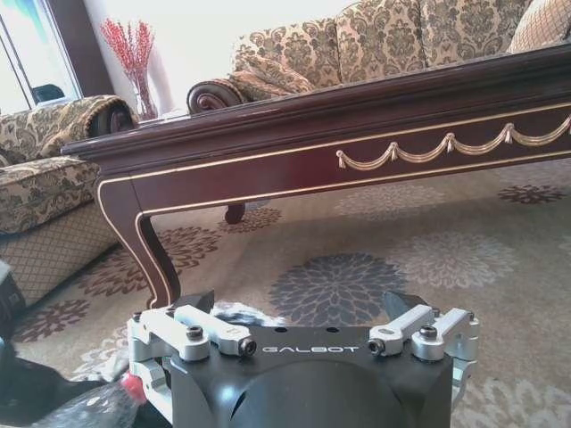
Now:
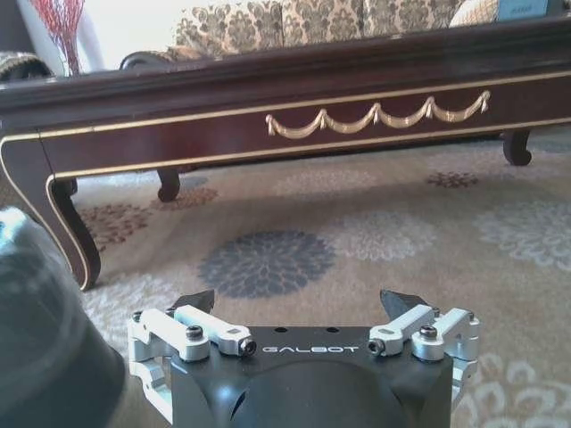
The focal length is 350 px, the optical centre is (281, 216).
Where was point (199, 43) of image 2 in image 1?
[258, 68]
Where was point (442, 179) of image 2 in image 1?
[518, 194]
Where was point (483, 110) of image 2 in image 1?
[570, 132]
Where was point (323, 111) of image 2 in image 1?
[393, 143]
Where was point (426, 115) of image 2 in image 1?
[504, 141]
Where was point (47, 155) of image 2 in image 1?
[137, 194]
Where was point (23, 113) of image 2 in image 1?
[118, 159]
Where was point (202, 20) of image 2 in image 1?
[260, 44]
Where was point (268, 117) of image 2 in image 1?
[339, 152]
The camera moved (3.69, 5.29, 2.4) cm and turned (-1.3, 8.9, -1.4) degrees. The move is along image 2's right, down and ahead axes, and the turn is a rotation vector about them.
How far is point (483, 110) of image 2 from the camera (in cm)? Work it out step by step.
Same point in image 1: (570, 132)
Lens distortion: small
Without the rotation = (570, 132) rotated by (1.3, -8.9, 1.4) degrees = (491, 139)
Disparity in y = 139 - 110 = 29 px
Pixels from centre = 139 - 216 = -77 px
Depth = (focal length * move down - pixels from centre * move ahead) / disparity = (350 * 5.29 - (-77) * 2.4) / 29 = (1851.5 - (-184.8)) / 29 = 2036.3 / 29 = 70.2 cm
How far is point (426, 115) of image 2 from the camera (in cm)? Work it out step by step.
Same point in image 1: (504, 141)
Lens distortion: small
Without the rotation = (504, 141) rotated by (1.3, -8.9, 1.4) degrees = (436, 143)
Disparity in y = 143 - 115 = 28 px
Pixels from centre = 143 - 216 = -73 px
Depth = (focal length * move down - pixels from centre * move ahead) / disparity = (350 * 5.29 - (-73) * 2.4) / 28 = (1851.5 - (-175.2)) / 28 = 2026.7 / 28 = 72.4 cm
